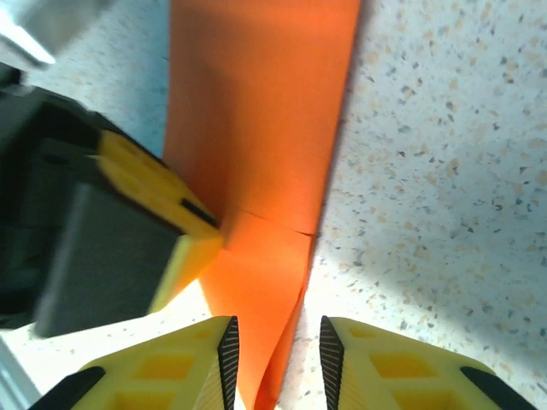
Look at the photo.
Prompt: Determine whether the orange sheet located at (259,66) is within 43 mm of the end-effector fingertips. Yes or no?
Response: No

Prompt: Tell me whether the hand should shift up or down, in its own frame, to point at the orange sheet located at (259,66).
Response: Up

